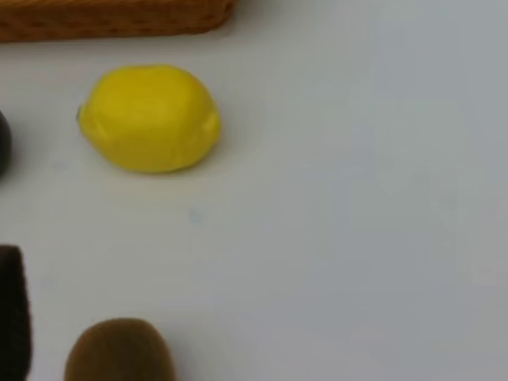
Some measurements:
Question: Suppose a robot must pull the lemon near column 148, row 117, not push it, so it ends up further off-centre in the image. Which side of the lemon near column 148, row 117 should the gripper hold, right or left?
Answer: left

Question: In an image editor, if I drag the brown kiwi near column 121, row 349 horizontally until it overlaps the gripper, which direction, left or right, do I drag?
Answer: right

